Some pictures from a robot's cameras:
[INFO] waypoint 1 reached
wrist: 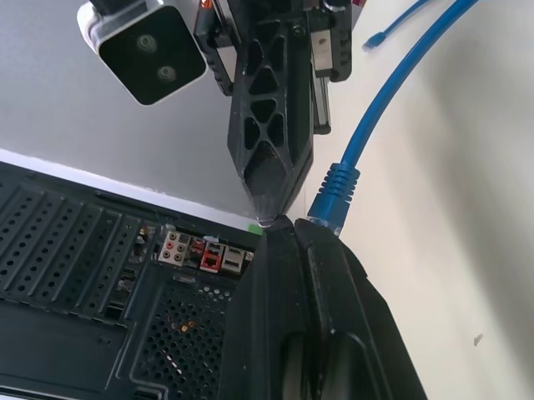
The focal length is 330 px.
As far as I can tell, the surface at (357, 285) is 0.068 m from the camera.
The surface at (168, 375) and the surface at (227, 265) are 0.114 m apart.
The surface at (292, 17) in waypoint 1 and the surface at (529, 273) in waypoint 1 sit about 0.143 m from each other.
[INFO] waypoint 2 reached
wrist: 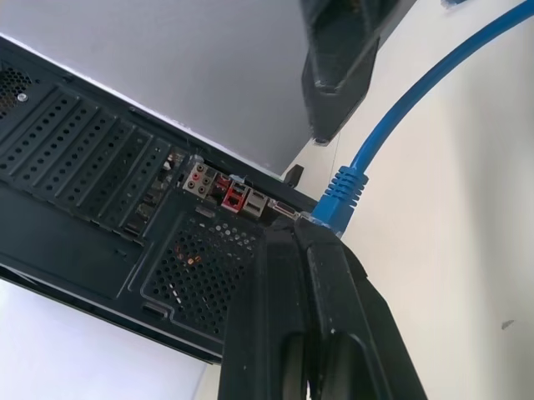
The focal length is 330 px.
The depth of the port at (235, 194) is 0.334 m.
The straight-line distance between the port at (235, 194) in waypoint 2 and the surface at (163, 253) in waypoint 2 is 0.092 m.
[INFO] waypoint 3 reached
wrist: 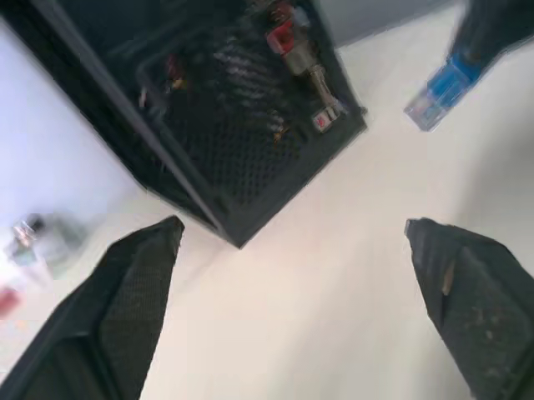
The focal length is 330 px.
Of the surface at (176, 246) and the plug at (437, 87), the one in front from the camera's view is the surface at (176, 246).
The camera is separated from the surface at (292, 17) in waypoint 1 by 0.123 m.
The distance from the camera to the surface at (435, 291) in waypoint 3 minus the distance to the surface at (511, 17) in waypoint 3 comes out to -0.026 m.
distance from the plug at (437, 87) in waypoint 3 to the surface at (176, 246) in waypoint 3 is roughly 0.113 m
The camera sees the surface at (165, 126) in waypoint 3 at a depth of 0.232 m.
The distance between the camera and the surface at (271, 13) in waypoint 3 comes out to 0.256 m.
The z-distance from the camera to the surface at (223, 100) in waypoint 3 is 0.251 m.
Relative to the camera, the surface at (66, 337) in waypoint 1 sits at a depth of 0.311 m.
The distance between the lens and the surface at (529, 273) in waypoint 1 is 0.136 m.
